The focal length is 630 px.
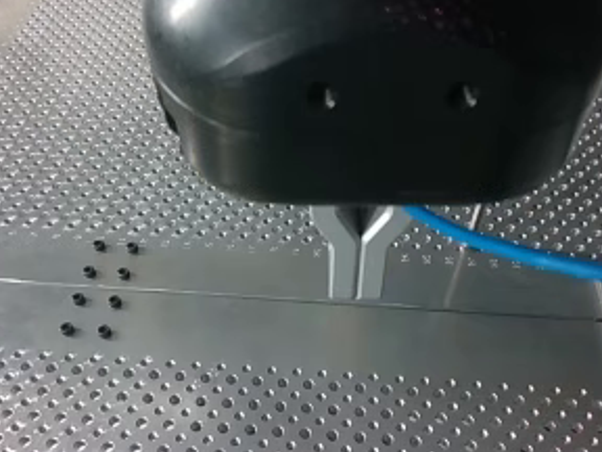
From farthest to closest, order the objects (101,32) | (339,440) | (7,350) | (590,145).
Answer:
(101,32) → (590,145) → (7,350) → (339,440)

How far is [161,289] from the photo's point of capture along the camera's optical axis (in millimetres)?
546

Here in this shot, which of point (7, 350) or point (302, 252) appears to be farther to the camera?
point (302, 252)

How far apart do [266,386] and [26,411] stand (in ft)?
0.583

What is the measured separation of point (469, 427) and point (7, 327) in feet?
1.224

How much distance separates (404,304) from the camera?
0.539 metres

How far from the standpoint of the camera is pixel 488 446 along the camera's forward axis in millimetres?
453

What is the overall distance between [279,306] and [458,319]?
0.152 m

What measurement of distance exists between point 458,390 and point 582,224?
22.8cm

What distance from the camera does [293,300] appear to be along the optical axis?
1.774 ft

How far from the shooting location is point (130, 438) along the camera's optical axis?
455 mm

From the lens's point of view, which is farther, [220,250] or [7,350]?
[220,250]

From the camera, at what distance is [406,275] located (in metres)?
0.561

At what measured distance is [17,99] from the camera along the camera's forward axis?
723 mm

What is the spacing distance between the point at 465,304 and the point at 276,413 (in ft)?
0.617

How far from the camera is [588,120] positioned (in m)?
0.712

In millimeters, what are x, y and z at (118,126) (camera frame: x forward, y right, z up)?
(695, -198, 107)

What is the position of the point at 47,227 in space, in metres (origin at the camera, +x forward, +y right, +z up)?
(0.594, -0.235, -0.001)

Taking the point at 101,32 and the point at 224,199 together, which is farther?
the point at 101,32

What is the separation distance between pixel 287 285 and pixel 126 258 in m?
0.147

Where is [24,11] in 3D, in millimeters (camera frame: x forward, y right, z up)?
(850, -362, 280)

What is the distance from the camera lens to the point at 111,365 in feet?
1.624

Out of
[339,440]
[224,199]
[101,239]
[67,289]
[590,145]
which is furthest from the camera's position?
[590,145]
